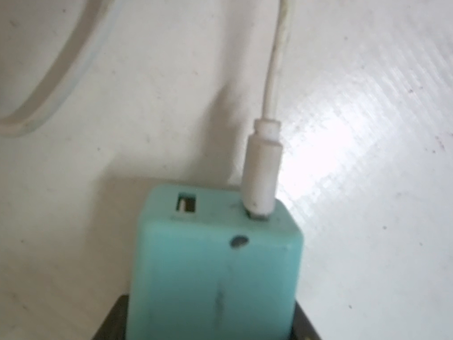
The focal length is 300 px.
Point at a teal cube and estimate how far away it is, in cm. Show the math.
Position in the image: (216, 278)
Edges: (131, 284), (294, 304)
Size in the image = √((294 - 131)² + (304 - 284)²) = 164 px
True size ≈ 4.1 cm
Distance from the camera = focal length × true size / size in the image = 300 × 4.1 / 164 = 7.5 cm
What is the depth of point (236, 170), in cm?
9.3
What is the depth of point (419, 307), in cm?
10.8
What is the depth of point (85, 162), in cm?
8.8
